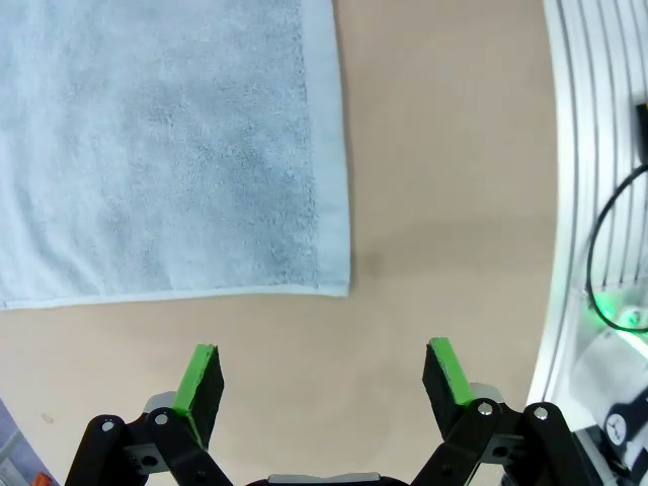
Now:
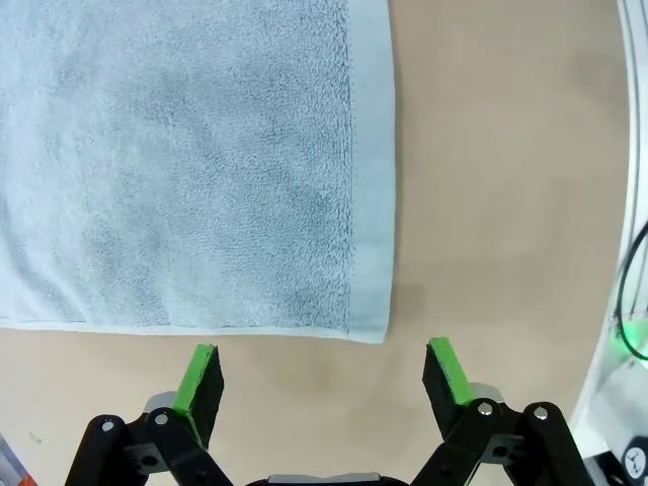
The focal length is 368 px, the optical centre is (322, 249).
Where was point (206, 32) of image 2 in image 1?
[194, 51]
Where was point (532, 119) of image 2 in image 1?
[459, 104]
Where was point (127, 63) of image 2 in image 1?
[132, 76]
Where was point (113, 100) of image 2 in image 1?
[123, 106]
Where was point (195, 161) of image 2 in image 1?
[190, 152]
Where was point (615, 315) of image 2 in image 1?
[586, 287]
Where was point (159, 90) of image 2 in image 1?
[159, 97]
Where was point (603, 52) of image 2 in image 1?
[527, 40]
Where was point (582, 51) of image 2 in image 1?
[505, 42]
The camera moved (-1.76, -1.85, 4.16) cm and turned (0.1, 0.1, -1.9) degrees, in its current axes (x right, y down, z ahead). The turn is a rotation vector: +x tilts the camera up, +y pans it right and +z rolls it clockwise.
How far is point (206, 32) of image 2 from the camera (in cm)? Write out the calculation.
Match in image 1: (194, 51)
Lens distortion: too large to triangulate
Depth by eye: about 14.1 cm
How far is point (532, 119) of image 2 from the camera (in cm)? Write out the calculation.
Match in image 1: (459, 104)
Lens distortion: too large to triangulate
Depth by eye: about 14.1 cm
